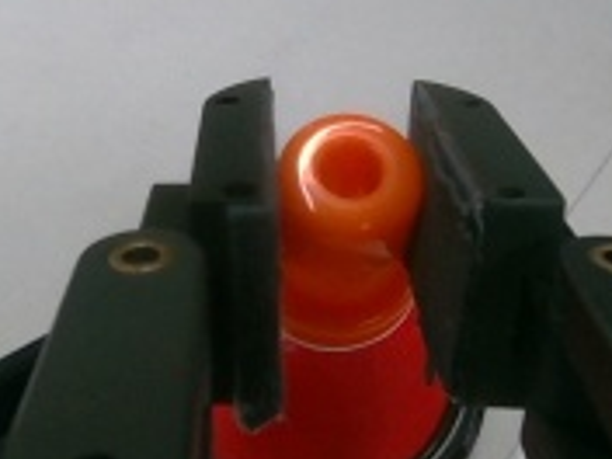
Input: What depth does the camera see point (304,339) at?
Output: Around 103 mm
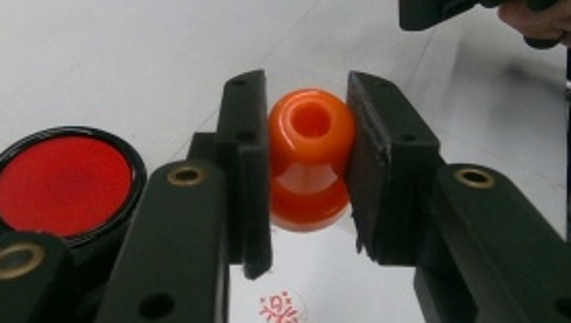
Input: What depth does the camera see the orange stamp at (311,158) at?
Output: Around 94 mm
